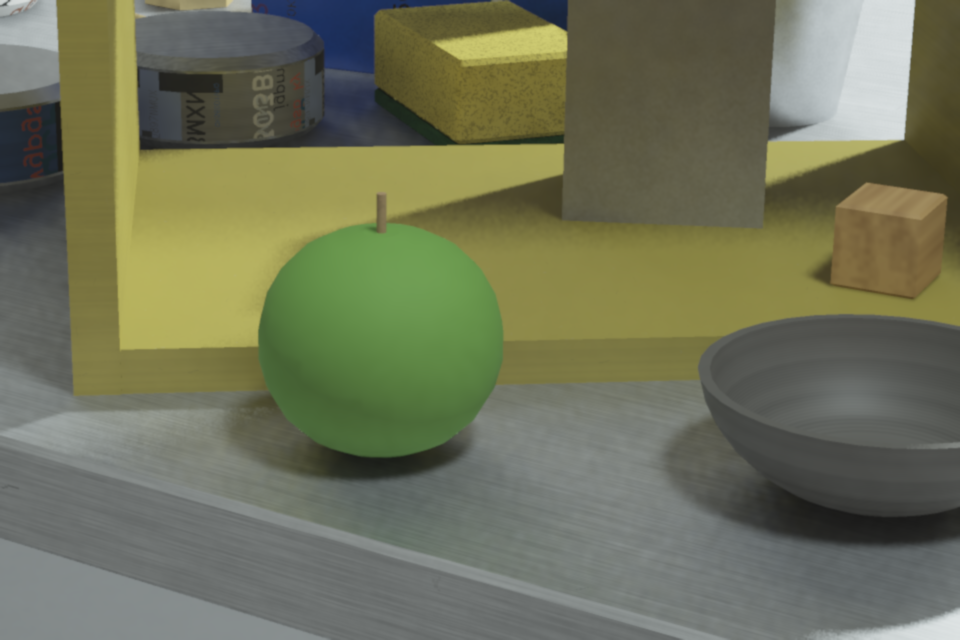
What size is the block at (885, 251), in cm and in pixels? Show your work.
Actual size ≈ 3.3 cm
Edge pixels: (880, 293), (895, 187)
Size in pixels = √((895 - 880)² + (293 - 187)²) = 107 px
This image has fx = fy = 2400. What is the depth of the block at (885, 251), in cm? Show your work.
Depth = focal length · actual size / size in pixels = 2400 · 3.3 / 107 = 74.0 cm
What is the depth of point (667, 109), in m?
0.746
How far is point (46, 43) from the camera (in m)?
1.029
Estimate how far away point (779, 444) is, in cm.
56.2
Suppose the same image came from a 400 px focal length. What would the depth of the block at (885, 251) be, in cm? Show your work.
Depth = focal length · actual size / size in pixels = 400 · 3.3 / 107 = 12.3 cm
